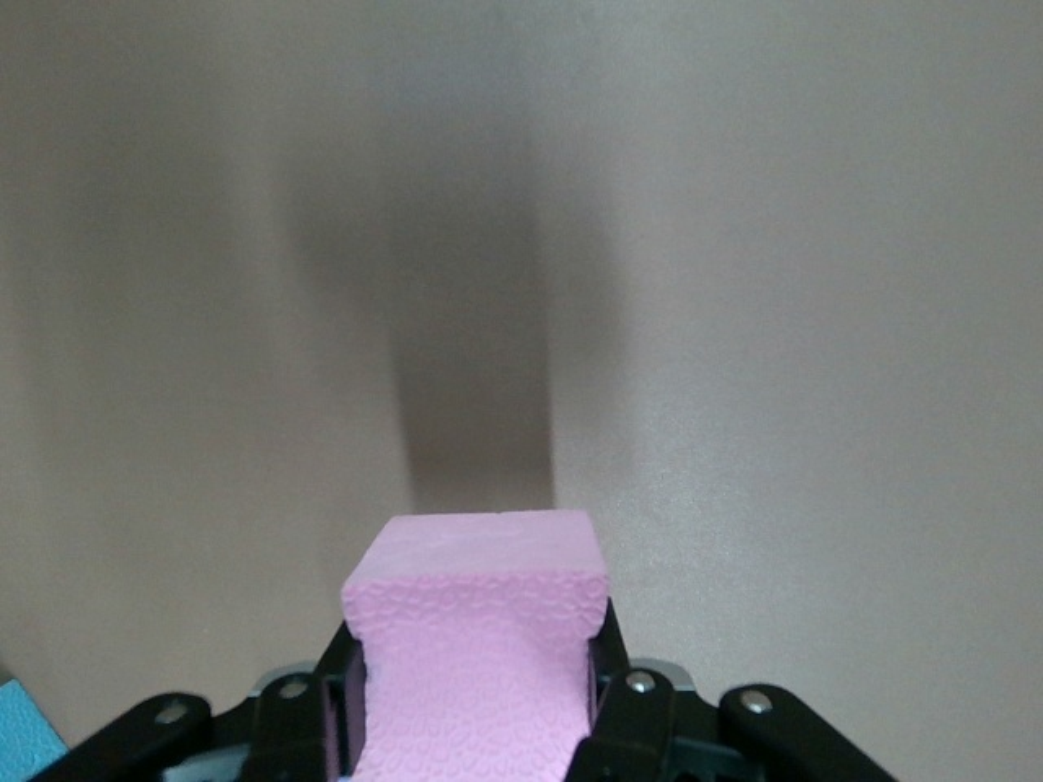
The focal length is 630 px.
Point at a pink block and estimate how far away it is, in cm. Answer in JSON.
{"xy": [473, 610], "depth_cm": 13.0}
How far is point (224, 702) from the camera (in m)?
0.303
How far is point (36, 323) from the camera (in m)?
0.292
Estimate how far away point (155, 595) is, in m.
0.301
